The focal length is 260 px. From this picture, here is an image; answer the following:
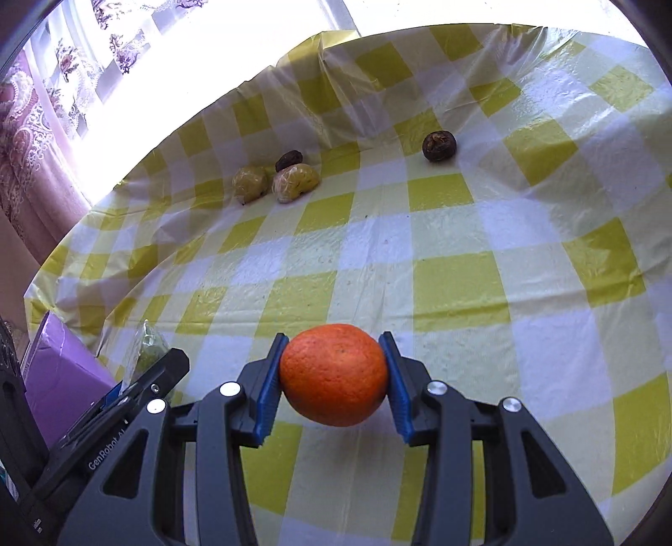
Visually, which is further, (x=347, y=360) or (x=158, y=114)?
(x=158, y=114)

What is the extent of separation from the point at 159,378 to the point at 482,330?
7.09 inches

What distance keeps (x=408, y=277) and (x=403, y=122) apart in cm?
23.3

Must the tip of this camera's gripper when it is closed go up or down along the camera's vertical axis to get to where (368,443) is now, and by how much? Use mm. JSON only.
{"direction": "down", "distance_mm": 45}

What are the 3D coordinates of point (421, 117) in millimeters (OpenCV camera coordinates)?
(108, -199, 267)

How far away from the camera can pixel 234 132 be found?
331 millimetres

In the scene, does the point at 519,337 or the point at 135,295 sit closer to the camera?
the point at 519,337

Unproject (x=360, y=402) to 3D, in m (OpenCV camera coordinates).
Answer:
(0.009, 0.044, 0.083)

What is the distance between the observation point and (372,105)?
0.941ft

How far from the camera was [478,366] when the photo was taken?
11.1 cm

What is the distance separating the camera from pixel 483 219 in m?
0.173

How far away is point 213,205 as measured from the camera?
38.2 cm

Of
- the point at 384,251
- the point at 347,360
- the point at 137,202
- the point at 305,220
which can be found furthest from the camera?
the point at 137,202

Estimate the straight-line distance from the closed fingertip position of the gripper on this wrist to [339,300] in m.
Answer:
0.050

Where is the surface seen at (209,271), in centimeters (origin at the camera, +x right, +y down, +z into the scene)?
(-14.5, -0.6, 27.7)

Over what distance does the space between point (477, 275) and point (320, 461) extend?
140mm

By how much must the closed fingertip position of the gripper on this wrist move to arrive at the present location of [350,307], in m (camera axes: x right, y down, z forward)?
(0.009, -0.017, 0.039)

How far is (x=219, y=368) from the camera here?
0.174m

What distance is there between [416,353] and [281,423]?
0.282 ft

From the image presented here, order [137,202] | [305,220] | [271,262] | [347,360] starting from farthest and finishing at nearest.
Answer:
[137,202] > [305,220] > [271,262] > [347,360]

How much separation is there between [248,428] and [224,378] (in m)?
0.123

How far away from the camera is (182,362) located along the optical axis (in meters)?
0.136

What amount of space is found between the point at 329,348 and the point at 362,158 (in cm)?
28.6

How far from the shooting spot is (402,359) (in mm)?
92

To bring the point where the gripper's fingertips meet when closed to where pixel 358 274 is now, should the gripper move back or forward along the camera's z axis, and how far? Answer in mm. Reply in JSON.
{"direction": "forward", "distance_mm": 56}

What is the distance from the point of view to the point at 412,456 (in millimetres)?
95
